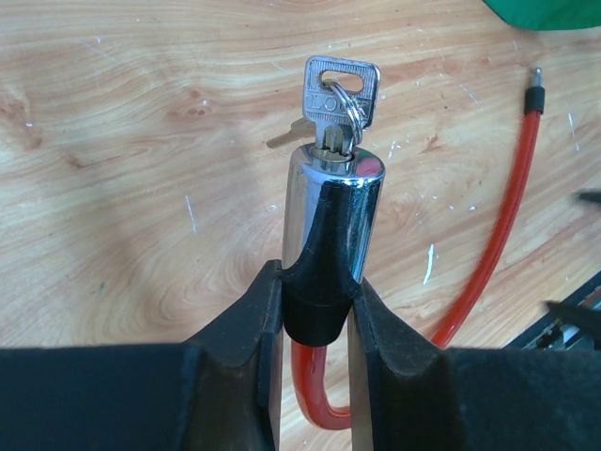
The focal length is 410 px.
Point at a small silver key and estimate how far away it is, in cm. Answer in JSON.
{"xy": [325, 110], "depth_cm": 9.6}
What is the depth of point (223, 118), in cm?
25.5
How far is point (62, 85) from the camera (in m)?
0.21
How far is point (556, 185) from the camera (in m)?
0.43
